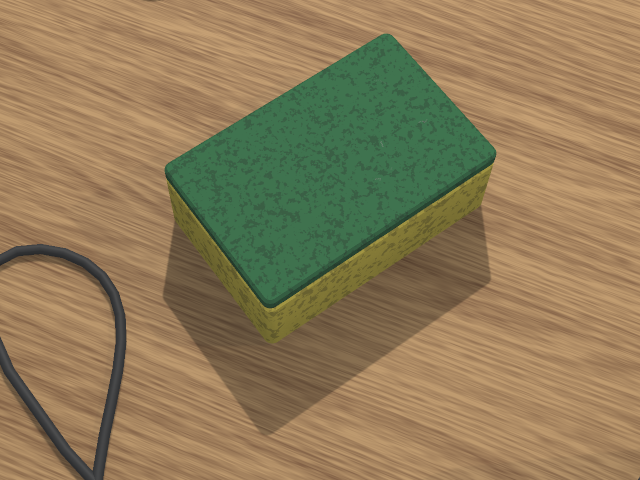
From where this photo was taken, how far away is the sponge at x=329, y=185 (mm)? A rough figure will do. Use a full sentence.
The scene depth at the sponge at x=329, y=185 is 417mm.
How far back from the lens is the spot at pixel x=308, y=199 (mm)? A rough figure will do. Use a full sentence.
The picture puts the spot at pixel x=308, y=199 at a depth of 414mm.
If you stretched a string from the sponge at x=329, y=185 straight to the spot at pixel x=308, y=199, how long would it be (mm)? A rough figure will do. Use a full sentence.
The sponge at x=329, y=185 and the spot at pixel x=308, y=199 are 9mm apart.
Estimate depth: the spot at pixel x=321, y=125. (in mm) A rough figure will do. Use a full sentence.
The spot at pixel x=321, y=125 sits 427mm from the camera.
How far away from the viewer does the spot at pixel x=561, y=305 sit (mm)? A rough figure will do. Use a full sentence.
Relative to the camera, the spot at pixel x=561, y=305 sits at a depth of 442mm.
